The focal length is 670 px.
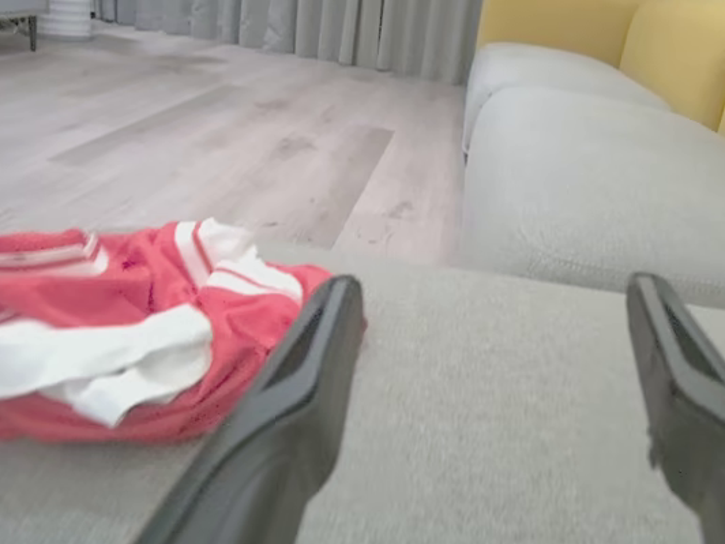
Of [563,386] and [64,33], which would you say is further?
[64,33]

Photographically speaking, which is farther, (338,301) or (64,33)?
(64,33)

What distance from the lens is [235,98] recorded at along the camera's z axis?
2.610 meters

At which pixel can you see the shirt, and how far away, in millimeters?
(57, 346), 275 millimeters

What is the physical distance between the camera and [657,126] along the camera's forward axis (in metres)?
1.229

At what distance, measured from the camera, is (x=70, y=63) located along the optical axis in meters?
2.823

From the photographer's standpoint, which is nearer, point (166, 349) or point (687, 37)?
point (166, 349)

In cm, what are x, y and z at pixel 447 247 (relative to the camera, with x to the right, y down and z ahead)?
(19.8, -5.5, 152.4)

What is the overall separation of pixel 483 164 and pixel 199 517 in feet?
3.586

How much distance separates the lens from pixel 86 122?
6.931 ft

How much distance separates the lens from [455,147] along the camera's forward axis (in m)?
2.385

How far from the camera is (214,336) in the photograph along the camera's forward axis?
297 mm

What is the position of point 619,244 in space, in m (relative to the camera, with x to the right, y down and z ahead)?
(0.266, -0.028, 0.657)

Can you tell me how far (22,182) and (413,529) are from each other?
1.575 meters

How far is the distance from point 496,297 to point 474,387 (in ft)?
0.405

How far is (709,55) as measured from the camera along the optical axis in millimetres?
1661

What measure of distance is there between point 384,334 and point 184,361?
0.430ft

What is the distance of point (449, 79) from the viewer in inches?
147.85
